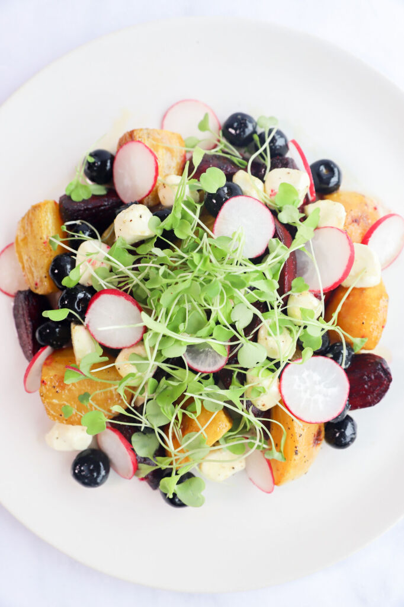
<question>Straight-line distance, the mozzarella piece at pixel x=91, y=259 to the golden beet wedge at pixel x=38, y=245 (cm)?</question>
<answer>approximately 3.2 centimeters</answer>
<question>Straight-line distance, the roasted red beet chunk at pixel x=368, y=380 to the radish slice with white flesh at pixel x=326, y=259 (cm)?</question>
<answer>approximately 5.7 centimeters</answer>
<question>Straight-line distance, the radish slice at pixel x=314, y=389 to the blueberry at pixel x=90, y=468 (cm)?</question>
<answer>approximately 10.5 centimeters</answer>
<question>To grasp the radish slice at pixel x=314, y=389, what opening width is needed (cm)?</question>
<answer>approximately 2.9 centimeters</answer>
<question>What's the grasp width for the golden beet wedge at pixel x=38, y=245 (cm)?</question>
<answer>approximately 2.0 centimeters</answer>
<question>How wide do my fingers need to spread to hold the blueberry at pixel x=90, y=468 (cm)?</question>
<answer>approximately 1.7 centimeters</answer>
<question>Let's figure out how wide the mozzarella piece at pixel x=91, y=259 is. I need it in cm.</question>
<answer>approximately 1.5 centimeters</answer>
<question>How far should the jaws open to grab the radish slice with white flesh at pixel x=326, y=259 (cm)?</question>
<answer>approximately 2.9 centimeters</answer>
